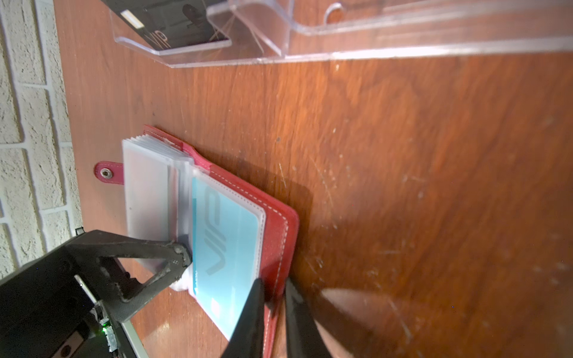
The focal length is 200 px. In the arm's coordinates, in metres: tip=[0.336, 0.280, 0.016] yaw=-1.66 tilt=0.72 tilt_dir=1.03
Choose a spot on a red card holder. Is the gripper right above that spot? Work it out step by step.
Red card holder: at (279, 223)
Spot straight below the gripper: (272, 289)
Error right in the image ≈ 0.006 m
Error up in the image ≈ 0.033 m
Image right, in the arm's axes = (cos(yaw), sin(yaw)) = (cos(-1.66), sin(-1.66)) = (-0.089, -0.996)
Image up, in the arm's axes = (-sin(yaw), cos(yaw)) = (0.996, -0.089)
Move = error right × image right + error up × image up = 0.006 × (-0.089, -0.996) + 0.033 × (0.996, -0.089) = (0.032, -0.009) m
Target = tip + move = (0.336, 0.280) + (0.032, -0.009) = (0.368, 0.271) m
Length of the move = √(0.032² + (-0.009)²) = 0.033 m
Lined up (within 0.02 m)? 0.033 ≥ 0.02, so no
